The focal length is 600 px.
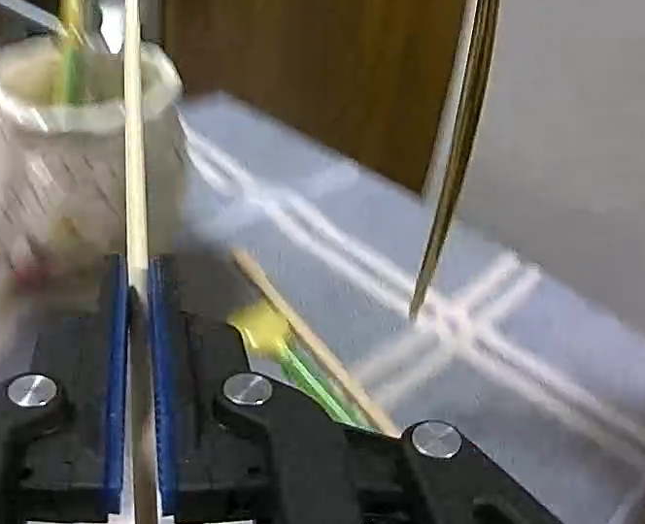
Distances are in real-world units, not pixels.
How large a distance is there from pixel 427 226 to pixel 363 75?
25.3 centimetres

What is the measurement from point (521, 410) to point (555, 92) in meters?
0.19

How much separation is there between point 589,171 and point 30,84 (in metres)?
0.32

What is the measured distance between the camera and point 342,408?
23.5 cm

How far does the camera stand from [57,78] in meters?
0.23

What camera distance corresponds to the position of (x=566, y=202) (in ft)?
1.21

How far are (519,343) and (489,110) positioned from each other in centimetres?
16.1

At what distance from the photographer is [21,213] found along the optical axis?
186mm

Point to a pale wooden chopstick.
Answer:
[139, 175]

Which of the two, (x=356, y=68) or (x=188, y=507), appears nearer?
(x=188, y=507)

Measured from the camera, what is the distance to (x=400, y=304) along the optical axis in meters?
0.29

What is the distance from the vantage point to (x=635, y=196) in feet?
1.10

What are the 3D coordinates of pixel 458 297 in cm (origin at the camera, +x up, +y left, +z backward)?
(-2.0, -7.0, -30.0)

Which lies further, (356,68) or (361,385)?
(356,68)

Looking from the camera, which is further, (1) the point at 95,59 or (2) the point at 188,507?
(1) the point at 95,59

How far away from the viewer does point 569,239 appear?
377 mm

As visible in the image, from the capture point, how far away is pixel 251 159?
1.190 feet

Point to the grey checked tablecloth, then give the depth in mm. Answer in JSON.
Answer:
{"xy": [530, 369], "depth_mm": 268}

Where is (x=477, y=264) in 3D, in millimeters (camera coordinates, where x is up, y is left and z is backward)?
(-4, -85, -321)

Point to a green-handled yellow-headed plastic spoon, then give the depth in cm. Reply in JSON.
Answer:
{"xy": [263, 330], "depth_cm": 25.9}
